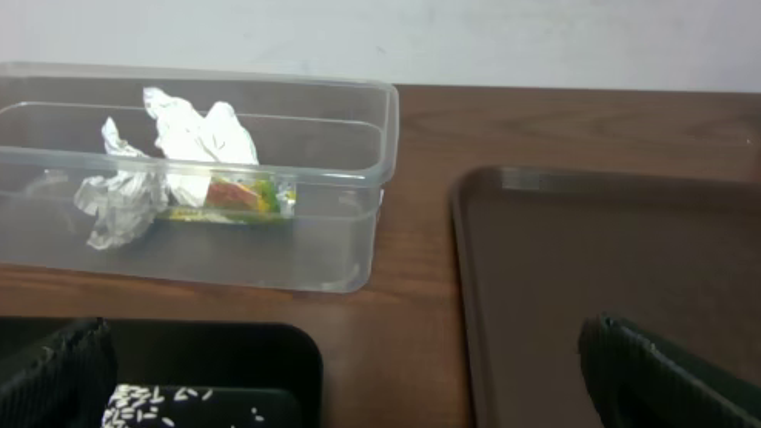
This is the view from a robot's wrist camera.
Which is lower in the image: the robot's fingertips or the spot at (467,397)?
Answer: The spot at (467,397).
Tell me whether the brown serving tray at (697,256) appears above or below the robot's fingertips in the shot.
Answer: Above.
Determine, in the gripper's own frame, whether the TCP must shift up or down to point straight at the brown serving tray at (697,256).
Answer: Down.
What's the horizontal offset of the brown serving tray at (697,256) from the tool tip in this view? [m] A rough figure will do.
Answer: Right 0.25 m.
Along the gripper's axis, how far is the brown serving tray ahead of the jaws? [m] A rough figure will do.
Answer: Around 0.22 m.
